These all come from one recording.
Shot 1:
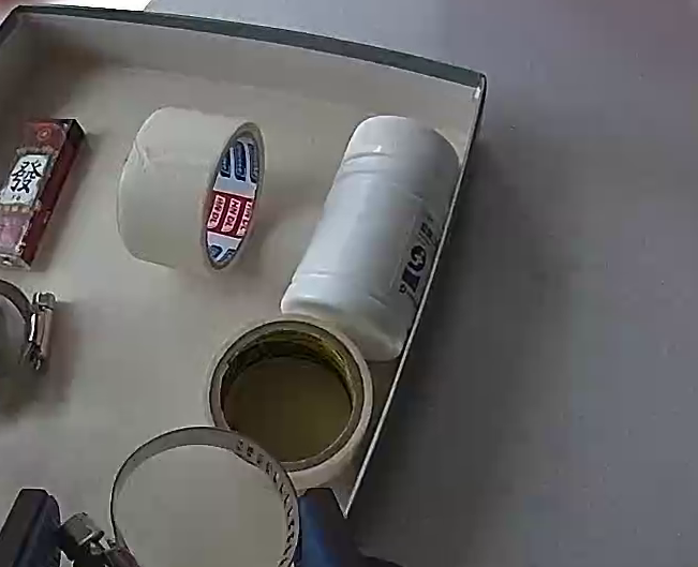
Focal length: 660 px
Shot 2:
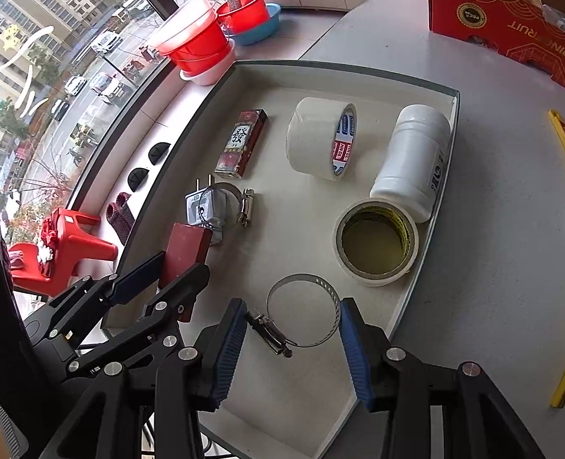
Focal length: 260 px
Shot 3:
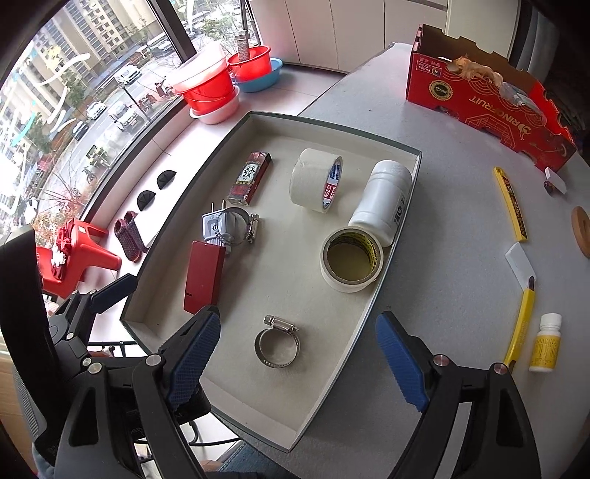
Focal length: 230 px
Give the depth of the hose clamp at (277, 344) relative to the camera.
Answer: 18.1 centimetres
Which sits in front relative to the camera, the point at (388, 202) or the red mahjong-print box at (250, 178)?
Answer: The point at (388, 202)
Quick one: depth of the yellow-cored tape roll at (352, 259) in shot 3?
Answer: 19.3 centimetres
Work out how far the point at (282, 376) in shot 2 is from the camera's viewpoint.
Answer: 15.4 centimetres
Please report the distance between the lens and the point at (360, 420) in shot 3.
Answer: 15.1 centimetres
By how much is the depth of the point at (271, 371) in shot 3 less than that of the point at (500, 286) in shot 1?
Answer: 5.4 centimetres
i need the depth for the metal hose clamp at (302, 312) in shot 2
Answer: 16.0 centimetres
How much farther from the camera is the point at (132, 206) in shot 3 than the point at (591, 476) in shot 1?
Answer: 85.6 centimetres
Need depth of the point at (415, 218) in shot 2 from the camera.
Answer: 12.9 centimetres
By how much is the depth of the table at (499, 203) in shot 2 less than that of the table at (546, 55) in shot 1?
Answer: 13.4 centimetres
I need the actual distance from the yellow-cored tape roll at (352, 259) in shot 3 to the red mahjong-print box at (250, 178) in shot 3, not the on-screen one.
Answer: 13.2 centimetres
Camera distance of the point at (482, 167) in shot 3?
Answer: 20.2 centimetres
